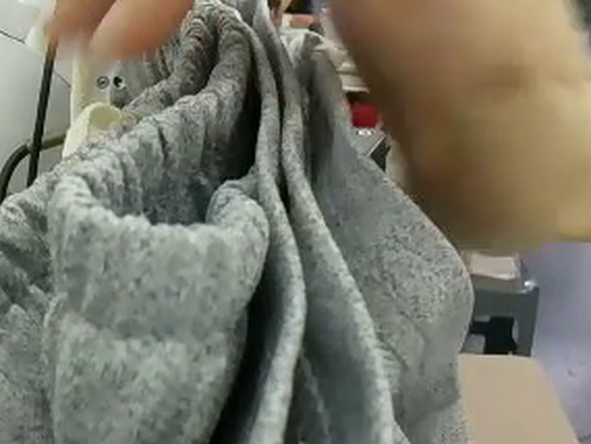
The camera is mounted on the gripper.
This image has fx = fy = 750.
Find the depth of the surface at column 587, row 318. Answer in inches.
105.9 in
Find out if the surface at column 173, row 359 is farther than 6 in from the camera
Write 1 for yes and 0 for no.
0
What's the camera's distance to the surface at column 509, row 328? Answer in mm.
2166 mm
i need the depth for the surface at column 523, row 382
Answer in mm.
877 mm
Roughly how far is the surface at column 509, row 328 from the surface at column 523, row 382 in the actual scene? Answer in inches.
52.8 in
